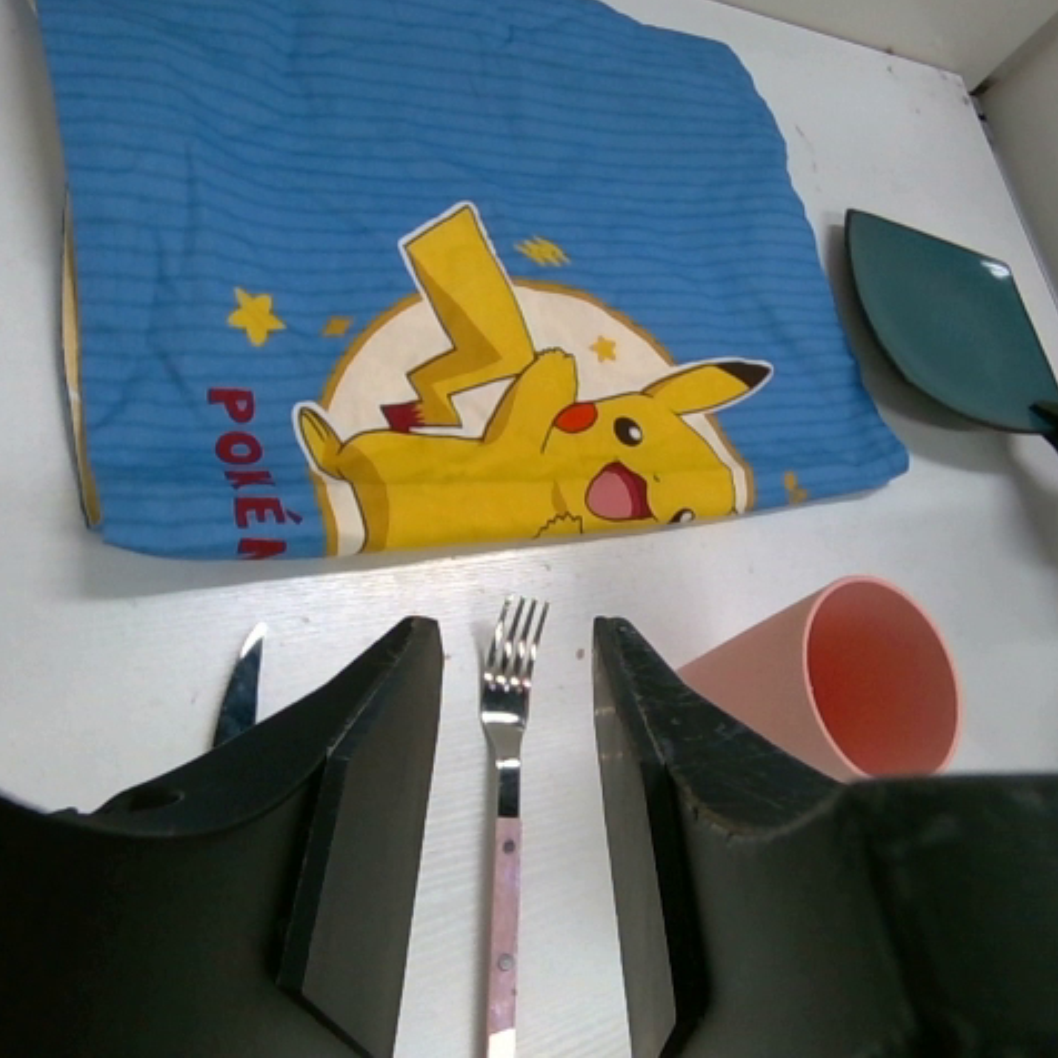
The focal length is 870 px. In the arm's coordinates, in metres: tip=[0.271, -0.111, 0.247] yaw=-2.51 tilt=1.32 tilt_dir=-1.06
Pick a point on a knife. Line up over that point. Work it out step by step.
Knife: pixel (238, 685)
Spot straight below the gripper: (271, 790)
Offset right in the image ≈ -0.019 m
Offset up in the image ≈ 0.040 m
Image right, in the arm's axes = (cos(yaw), sin(yaw)) = (cos(-2.51), sin(-2.51)) = (-0.807, -0.590)
Image up, in the arm's axes = (-sin(yaw), cos(yaw)) = (0.590, -0.807)
Move = offset right × image right + offset up × image up = -0.019 × (-0.807, -0.590) + 0.040 × (0.590, -0.807) = (0.039, -0.021) m
New position = tip + move = (0.271, -0.111) + (0.039, -0.021) = (0.310, -0.132) m
Length of the move = √(0.039² + (-0.021)²) = 0.044 m
Already lined up (within 0.02 m)? 0.044 ≥ 0.02, so no
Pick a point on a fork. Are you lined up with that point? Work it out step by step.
Fork: pixel (505, 745)
Spot straight below the gripper: (271, 790)
Offset right in the image ≈ 0.101 m
Offset up in the image ≈ 0.026 m
Image right, in the arm's axes = (cos(yaw), sin(yaw)) = (cos(-2.51), sin(-2.51)) = (-0.807, -0.590)
Image up, in the arm's axes = (-sin(yaw), cos(yaw)) = (0.590, -0.807)
Move = offset right × image right + offset up × image up = 0.101 × (-0.807, -0.590) + 0.026 × (0.590, -0.807) = (-0.066, -0.081) m
New position = tip + move = (0.271, -0.111) + (-0.066, -0.081) = (0.205, -0.192) m
Length of the move = √((-0.066)² + (-0.081)²) = 0.104 m
Lined up (within 0.02 m)? 0.104 ≥ 0.02, so no
